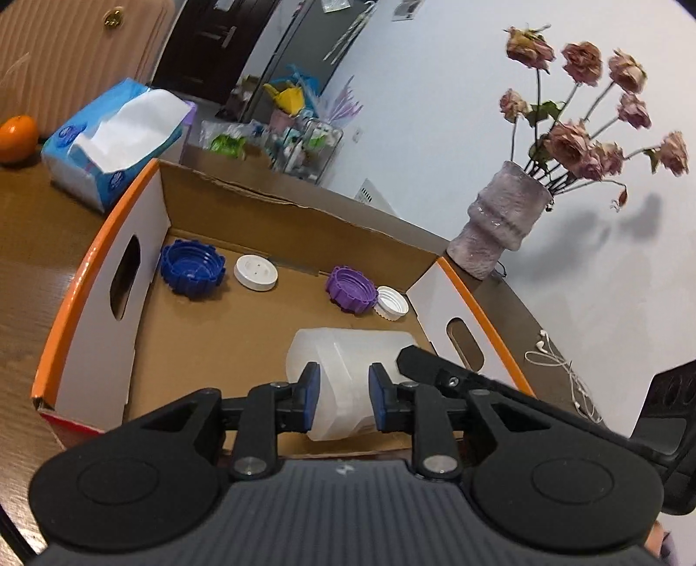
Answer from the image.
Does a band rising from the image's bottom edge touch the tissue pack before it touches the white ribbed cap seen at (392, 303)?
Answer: no
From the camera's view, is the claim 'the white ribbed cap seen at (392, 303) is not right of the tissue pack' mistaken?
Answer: yes
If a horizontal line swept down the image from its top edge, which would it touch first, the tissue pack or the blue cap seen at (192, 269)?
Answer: the tissue pack
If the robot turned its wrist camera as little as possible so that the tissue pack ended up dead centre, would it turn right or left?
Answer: left
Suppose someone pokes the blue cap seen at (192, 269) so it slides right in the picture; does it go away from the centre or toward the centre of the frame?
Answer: toward the centre
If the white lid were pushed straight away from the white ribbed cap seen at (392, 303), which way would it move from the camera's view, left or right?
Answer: left
